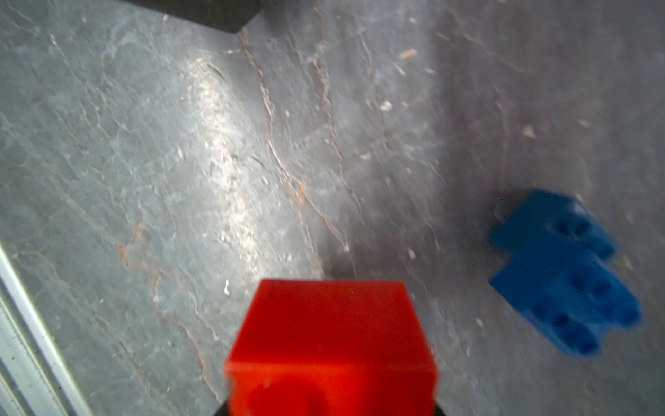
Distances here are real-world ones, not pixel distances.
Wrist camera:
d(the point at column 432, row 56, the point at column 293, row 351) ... 12 cm
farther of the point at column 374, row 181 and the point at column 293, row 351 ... the point at column 374, row 181
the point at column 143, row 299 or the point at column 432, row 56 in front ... the point at column 432, row 56
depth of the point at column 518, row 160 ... 11 cm
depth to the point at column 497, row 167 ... 11 cm
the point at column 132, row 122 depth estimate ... 11 cm
